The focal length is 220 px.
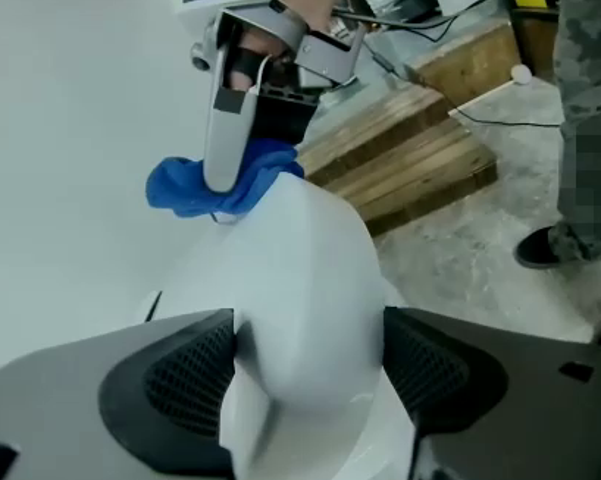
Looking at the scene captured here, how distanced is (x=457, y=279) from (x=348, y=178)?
0.63 m

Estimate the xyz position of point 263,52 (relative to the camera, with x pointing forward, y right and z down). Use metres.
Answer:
(0.129, -0.030, -0.139)

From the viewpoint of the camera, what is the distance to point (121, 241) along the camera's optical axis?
23.21 inches

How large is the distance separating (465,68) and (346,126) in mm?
680

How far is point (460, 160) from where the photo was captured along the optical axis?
2.046ft

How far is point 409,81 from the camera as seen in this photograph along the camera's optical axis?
89.4cm

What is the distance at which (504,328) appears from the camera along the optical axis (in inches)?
16.91

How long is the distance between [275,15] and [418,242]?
764mm

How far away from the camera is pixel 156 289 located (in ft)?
2.09

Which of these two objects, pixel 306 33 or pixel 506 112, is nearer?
pixel 306 33

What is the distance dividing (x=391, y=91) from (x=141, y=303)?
1.40 metres

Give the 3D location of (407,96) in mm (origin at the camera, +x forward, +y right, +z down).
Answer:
(840, 511, -669)

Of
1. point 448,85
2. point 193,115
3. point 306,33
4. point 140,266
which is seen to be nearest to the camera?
point 306,33

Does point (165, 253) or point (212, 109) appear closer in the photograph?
point (212, 109)

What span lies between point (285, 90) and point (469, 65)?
1.16 meters

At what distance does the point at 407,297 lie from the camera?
65.7 centimetres

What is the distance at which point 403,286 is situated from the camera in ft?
2.23

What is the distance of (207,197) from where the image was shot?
0.17 meters

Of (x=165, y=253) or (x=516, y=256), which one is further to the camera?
(x=165, y=253)

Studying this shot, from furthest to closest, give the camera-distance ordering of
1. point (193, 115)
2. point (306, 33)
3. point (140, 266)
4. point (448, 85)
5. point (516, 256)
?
1. point (193, 115)
2. point (448, 85)
3. point (140, 266)
4. point (516, 256)
5. point (306, 33)

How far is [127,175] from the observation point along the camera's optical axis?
0.65 meters

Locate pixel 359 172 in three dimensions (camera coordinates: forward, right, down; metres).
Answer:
(0.959, 0.270, -0.306)

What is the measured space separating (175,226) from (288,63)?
2.507ft
